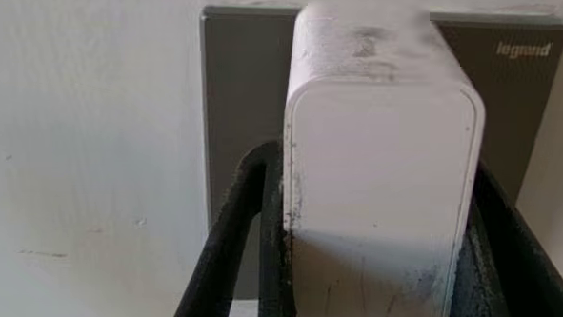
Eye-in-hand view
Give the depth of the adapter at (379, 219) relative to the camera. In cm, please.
9.5 cm

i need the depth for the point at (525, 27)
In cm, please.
14.8 cm

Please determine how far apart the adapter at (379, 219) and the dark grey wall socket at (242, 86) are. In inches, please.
2.7 in

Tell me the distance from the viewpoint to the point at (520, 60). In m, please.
0.153 m

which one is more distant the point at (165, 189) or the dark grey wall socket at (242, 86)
The point at (165, 189)

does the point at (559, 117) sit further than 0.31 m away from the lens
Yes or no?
No

